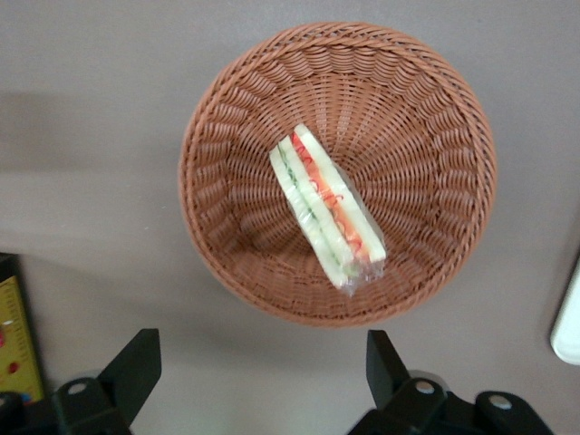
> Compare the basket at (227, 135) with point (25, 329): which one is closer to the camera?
The basket at (227, 135)
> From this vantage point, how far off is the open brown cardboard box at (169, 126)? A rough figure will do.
No open brown cardboard box visible
